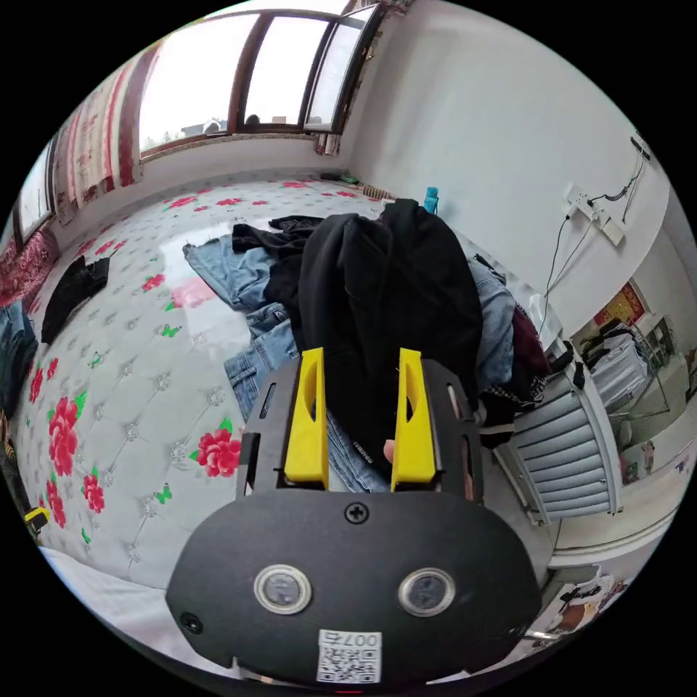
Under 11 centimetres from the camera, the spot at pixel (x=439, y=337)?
no
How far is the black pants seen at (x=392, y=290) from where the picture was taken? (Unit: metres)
Estimated at 0.262 metres.
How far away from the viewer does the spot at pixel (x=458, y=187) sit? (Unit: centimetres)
Somewhere near 78.5 centimetres.
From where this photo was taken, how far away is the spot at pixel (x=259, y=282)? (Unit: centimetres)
Approximately 40.5 centimetres.
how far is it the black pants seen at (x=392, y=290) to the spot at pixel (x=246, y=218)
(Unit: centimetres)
Approximately 72.8 centimetres.
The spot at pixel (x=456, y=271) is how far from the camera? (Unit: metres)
I'd estimate 0.271 metres.
